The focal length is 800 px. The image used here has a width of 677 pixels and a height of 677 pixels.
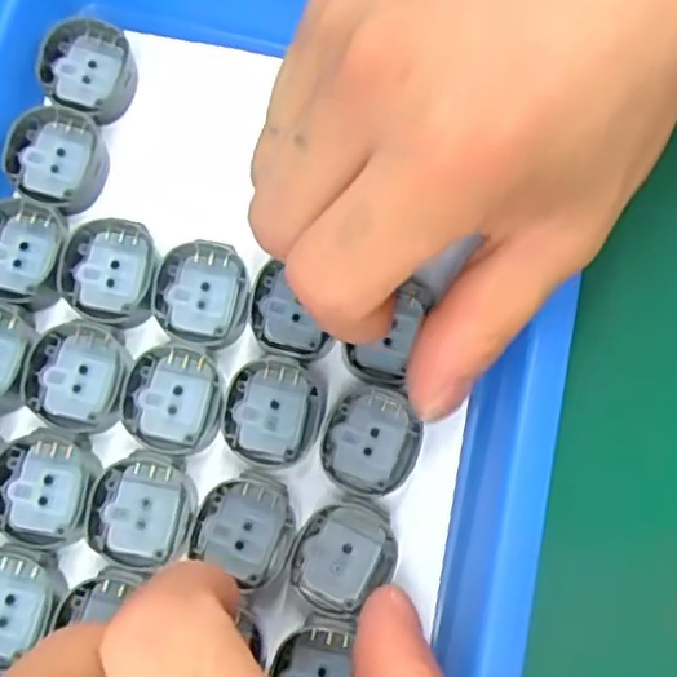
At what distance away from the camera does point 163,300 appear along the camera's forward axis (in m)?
0.22

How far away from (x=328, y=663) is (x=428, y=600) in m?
0.03

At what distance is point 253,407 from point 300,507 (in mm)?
29

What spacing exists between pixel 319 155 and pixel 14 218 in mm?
104

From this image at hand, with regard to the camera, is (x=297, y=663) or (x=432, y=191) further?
(x=297, y=663)

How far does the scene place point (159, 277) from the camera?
8.64 inches

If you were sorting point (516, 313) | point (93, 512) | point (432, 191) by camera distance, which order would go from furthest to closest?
point (93, 512), point (516, 313), point (432, 191)

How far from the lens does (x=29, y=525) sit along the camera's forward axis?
0.20m

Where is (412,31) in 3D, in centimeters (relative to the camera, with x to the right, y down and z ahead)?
(1.5, -6.0, 15.7)

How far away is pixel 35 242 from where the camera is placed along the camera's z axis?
0.22 metres

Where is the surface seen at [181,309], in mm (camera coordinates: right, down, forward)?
(-43, -8, 219)

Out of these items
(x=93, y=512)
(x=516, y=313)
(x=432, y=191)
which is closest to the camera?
(x=432, y=191)

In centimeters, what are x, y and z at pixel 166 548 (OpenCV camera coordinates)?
(-4.3, 5.3, 20.5)

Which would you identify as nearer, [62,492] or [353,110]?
[353,110]

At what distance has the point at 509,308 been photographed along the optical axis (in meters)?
0.18

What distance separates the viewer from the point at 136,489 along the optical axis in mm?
207

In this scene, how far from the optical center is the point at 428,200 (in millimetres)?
153

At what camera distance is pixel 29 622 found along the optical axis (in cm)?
19.8

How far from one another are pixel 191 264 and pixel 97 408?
4.6cm

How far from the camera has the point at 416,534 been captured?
0.21 meters

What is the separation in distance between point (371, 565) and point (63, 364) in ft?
0.31

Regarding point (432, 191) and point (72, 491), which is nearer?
point (432, 191)

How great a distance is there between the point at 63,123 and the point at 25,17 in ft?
0.11
